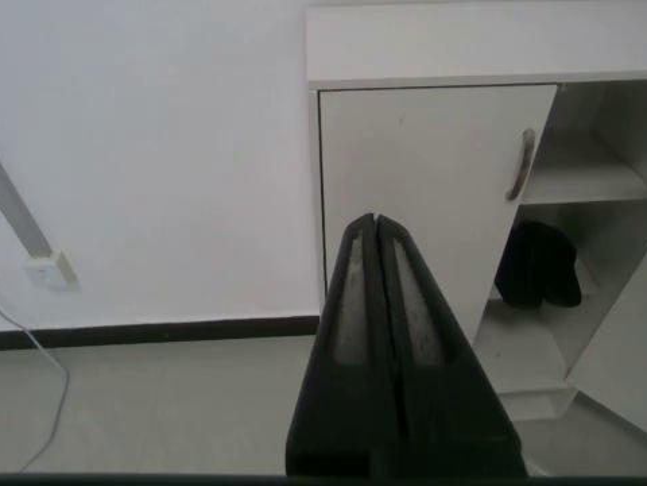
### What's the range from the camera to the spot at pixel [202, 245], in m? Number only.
0.813

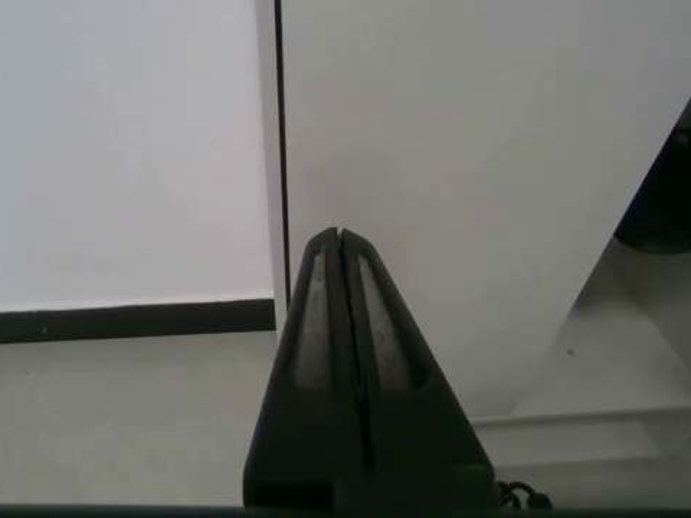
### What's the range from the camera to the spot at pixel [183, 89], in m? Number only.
0.451

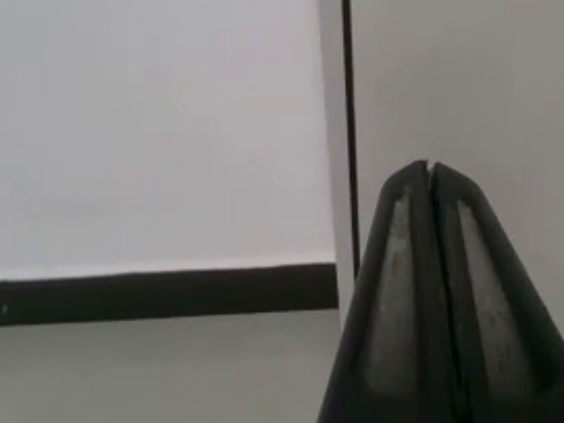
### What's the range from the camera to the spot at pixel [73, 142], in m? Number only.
0.582

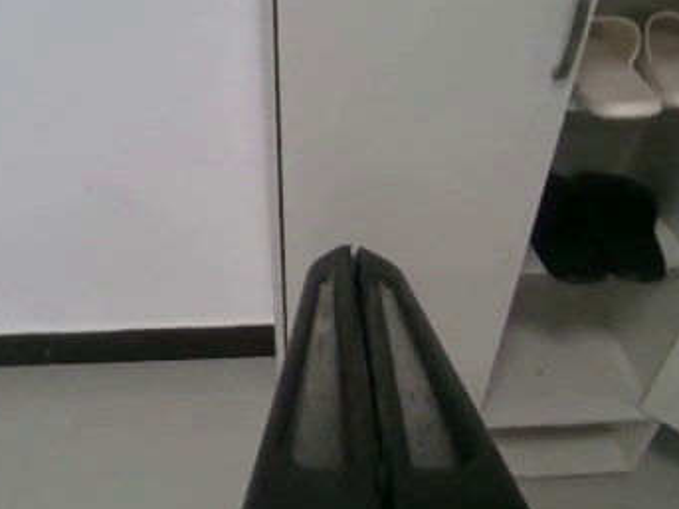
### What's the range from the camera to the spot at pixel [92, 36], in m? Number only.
0.664

